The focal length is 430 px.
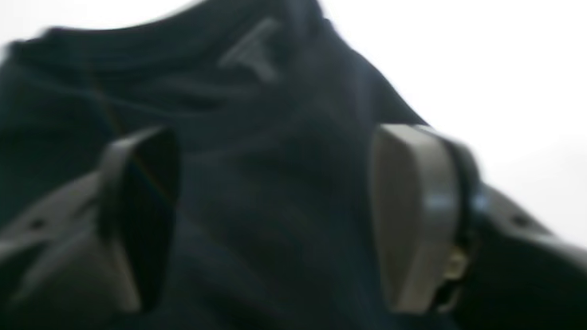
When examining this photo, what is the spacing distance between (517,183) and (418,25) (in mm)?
97

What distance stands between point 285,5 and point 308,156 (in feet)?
0.245

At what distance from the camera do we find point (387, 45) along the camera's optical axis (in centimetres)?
23.1

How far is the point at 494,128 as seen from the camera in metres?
0.212

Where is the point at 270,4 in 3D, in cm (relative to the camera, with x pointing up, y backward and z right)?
(7.6, -20.7, -1.1)

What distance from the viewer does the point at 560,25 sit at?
0.232 m

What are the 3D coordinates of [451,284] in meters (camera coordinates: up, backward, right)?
(-0.023, -0.082, 0.030)

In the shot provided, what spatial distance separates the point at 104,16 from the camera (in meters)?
0.245

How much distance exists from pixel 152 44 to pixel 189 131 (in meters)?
0.047

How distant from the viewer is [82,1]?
248 millimetres

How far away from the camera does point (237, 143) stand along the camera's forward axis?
0.630 ft

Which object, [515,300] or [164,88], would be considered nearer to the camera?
[515,300]

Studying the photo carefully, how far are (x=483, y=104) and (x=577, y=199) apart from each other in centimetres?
6.0

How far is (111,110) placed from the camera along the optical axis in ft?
0.642

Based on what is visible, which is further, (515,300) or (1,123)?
(1,123)

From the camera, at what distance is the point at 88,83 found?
0.199 meters

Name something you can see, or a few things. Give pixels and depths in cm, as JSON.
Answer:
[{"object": "shirt", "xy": [214, 96], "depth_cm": 19.9}]
